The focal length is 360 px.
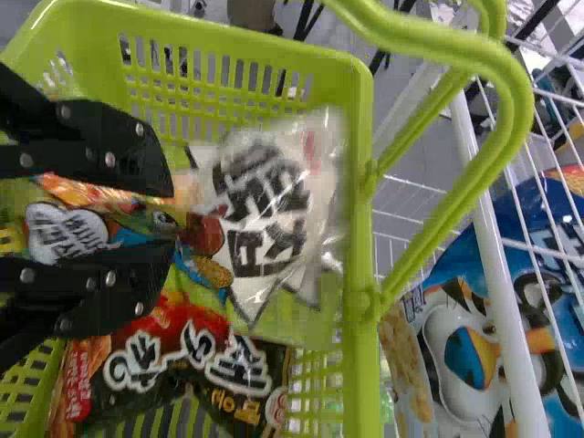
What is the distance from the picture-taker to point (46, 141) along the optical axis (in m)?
0.104

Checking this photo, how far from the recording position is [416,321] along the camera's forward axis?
390 mm

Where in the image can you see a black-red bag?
(173, 373)

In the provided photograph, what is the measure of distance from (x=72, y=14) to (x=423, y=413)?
0.461 metres

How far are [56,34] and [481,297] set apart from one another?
1.342ft

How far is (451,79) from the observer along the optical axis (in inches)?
5.91

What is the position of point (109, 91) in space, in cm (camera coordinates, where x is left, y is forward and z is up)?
(16.1, 30.8, 10.8)

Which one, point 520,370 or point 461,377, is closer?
point 520,370

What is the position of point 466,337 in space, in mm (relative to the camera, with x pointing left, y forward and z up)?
(-161, 336, -114)

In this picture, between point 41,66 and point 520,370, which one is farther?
point 41,66

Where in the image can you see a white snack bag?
[264, 205]

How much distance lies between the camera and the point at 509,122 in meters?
0.109

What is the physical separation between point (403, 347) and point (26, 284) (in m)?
0.381

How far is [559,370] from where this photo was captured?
272 millimetres

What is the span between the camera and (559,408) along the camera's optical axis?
0.267m

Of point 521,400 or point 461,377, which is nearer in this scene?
point 521,400

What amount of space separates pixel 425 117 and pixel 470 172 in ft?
0.167

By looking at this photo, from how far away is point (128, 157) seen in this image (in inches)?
5.52

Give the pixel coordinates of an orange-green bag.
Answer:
(138, 228)

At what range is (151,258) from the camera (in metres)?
0.154
